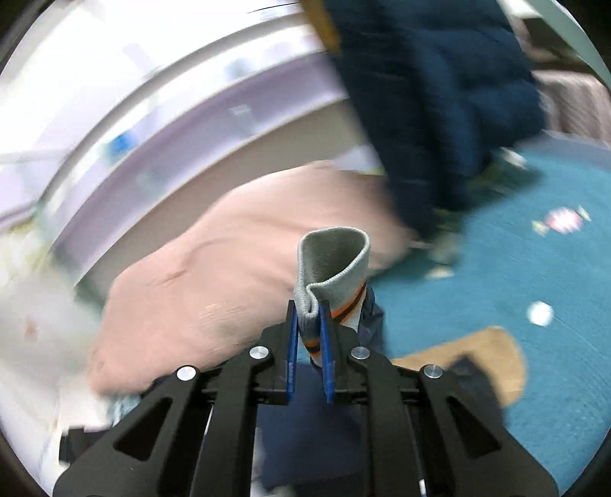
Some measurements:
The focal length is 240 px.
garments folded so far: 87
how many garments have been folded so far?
87 garments have been folded so far.
Which one is less deep in the scene, the spot at pixel <221, 174> or the spot at pixel <160, 320>?
spot at pixel <160, 320>
distance from camera to the spot at pixel <439, 95>? (in inches)
7.9
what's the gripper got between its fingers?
it's gripping a piece of grey fabric with some orange and dark stripes.
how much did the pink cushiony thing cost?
can't tell from a photo
whats closer to the camera the spot at pixel <253, 270> or the spot at pixel <204, 129>
spot at pixel <253, 270>
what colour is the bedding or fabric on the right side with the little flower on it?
it's a teal blue.
